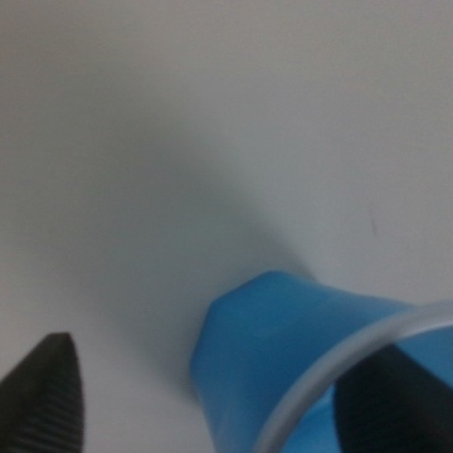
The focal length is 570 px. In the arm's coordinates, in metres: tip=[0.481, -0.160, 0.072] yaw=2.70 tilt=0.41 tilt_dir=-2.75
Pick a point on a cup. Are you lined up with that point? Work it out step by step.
Cup: pixel (296, 346)
Spot straight below the gripper: (172, 320)
Error right in the image ≈ 0.021 m
Error up in the image ≈ -0.001 m
Image right, in the arm's axes = (cos(yaw), sin(yaw)) = (cos(2.70), sin(2.70)) = (-0.904, 0.427)
Image up, in the arm's axes = (-sin(yaw), cos(yaw)) = (-0.427, -0.904)
Move = error right × image right + error up × image up = 0.021 × (-0.904, 0.427) + (-0.001) × (-0.427, -0.904) = (-0.019, 0.010) m
New position = tip + move = (0.481, -0.160) + (-0.019, 0.010) = (0.462, -0.150) m
Distance to move = √((-0.019)² + 0.010²) = 0.021 m
Lined up (within 0.02 m)? 0.021 ≥ 0.02, so no
